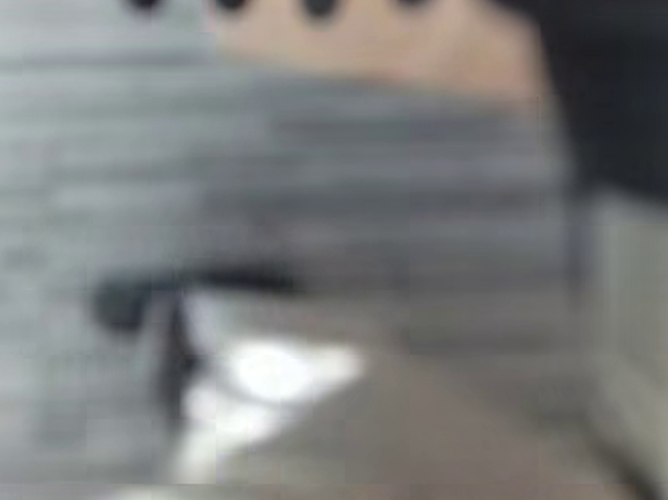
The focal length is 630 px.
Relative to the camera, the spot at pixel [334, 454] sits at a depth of 21.2 cm.
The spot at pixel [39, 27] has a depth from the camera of 65.5 cm.
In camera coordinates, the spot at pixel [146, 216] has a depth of 61.3 cm.
